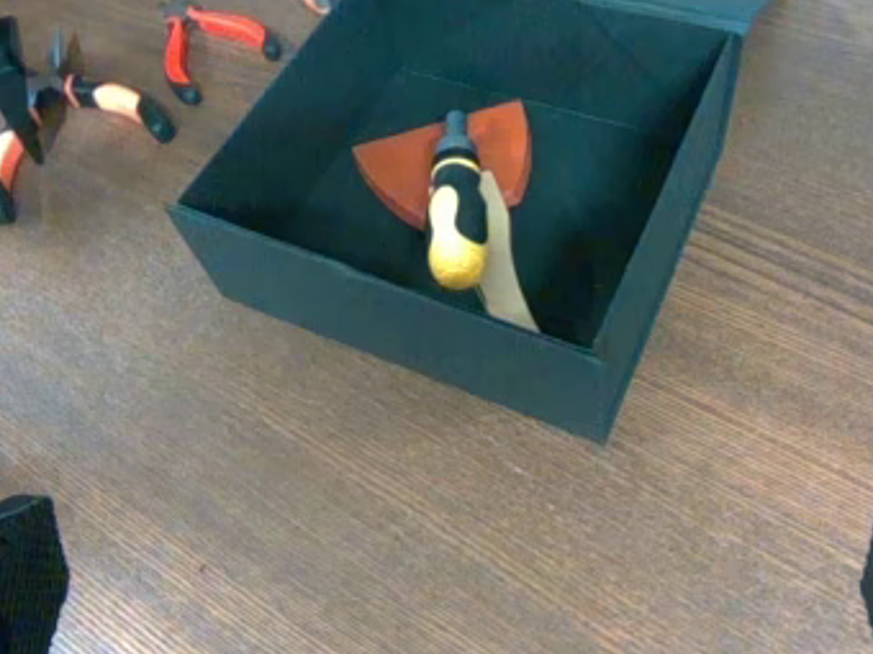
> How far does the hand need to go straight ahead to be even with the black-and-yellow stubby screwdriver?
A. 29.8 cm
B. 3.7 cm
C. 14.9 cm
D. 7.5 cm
A
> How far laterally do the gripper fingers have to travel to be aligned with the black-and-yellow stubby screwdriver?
0.5 cm left
